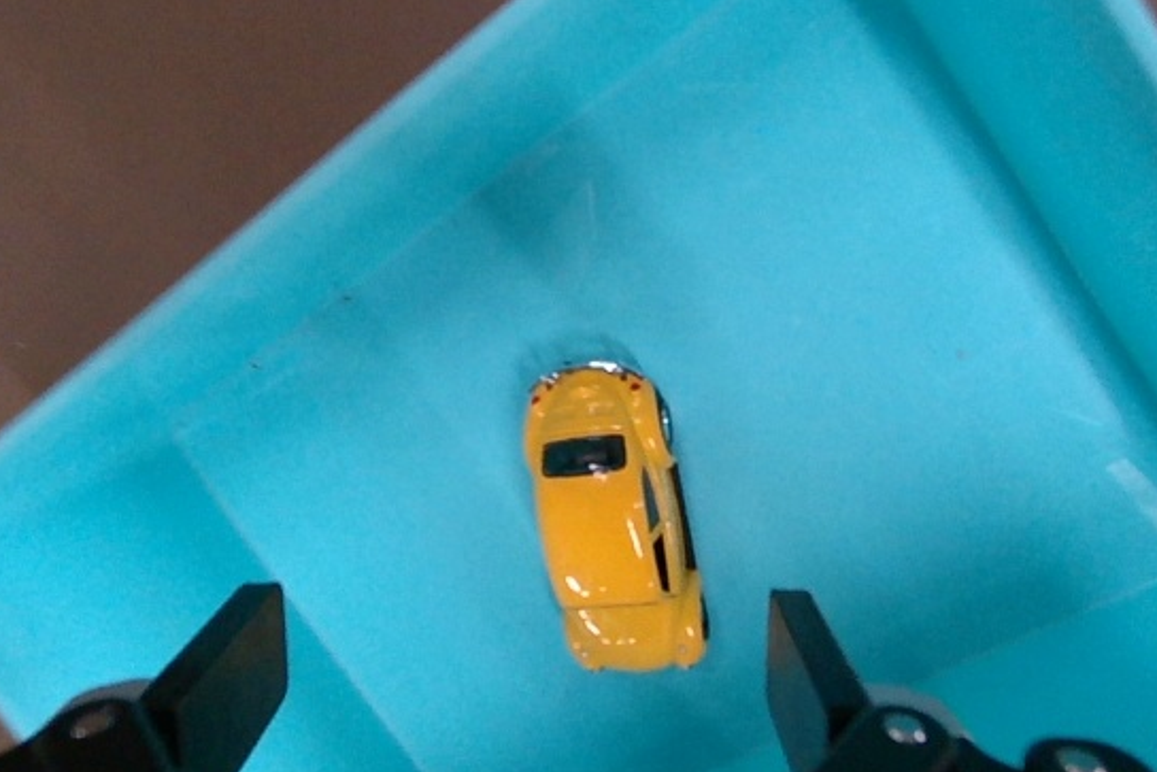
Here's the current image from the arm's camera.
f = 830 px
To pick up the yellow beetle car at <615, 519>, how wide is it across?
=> 45 millimetres
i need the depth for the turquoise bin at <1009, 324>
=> 242 millimetres
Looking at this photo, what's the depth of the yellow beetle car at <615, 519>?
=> 237 millimetres
